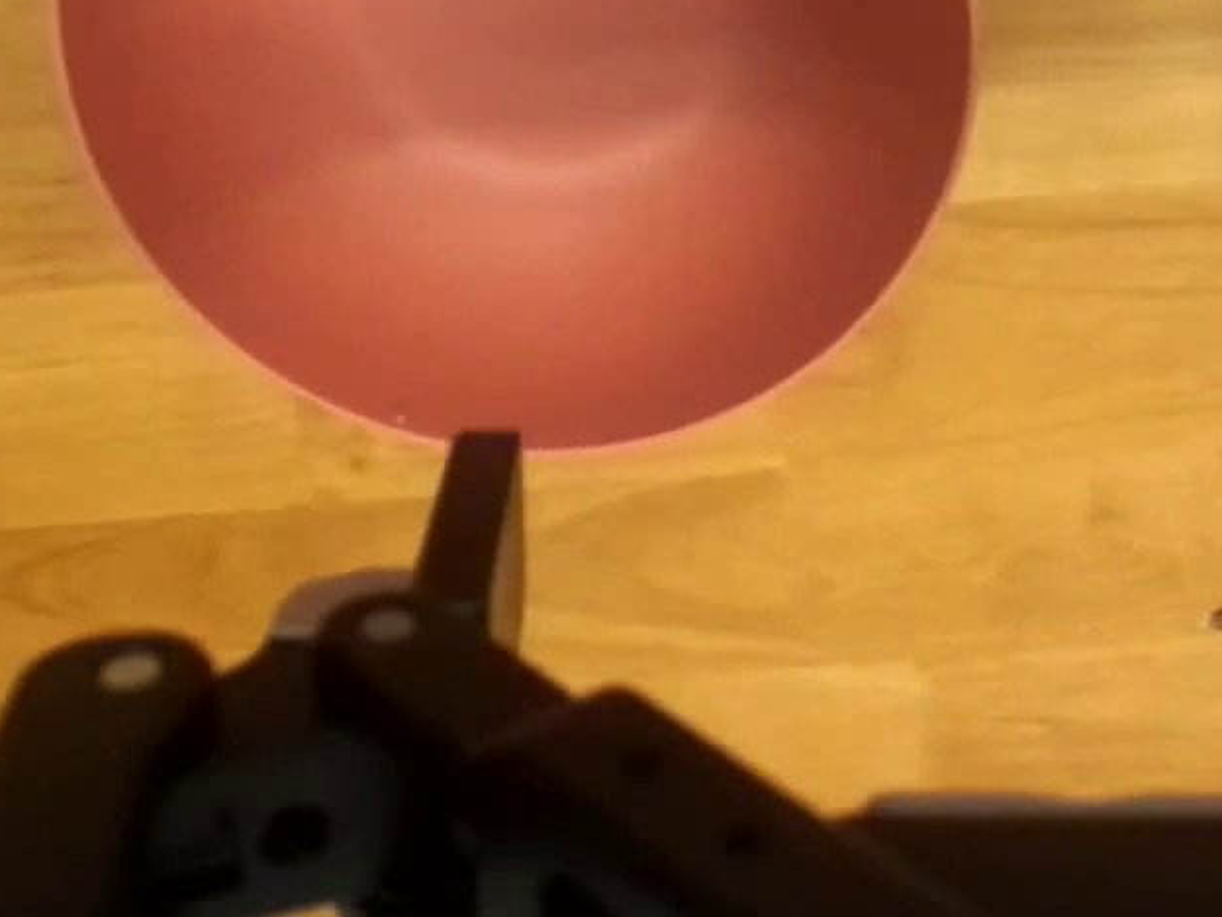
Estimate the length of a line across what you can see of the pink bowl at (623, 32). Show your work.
True size ≈ 17.1 cm
Opposite edges: (59, 32), (970, 32)
Size in pixels = 970 − 59 = 911 px
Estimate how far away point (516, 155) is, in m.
0.343
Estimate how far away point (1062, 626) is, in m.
0.424
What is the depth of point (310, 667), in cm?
11.3
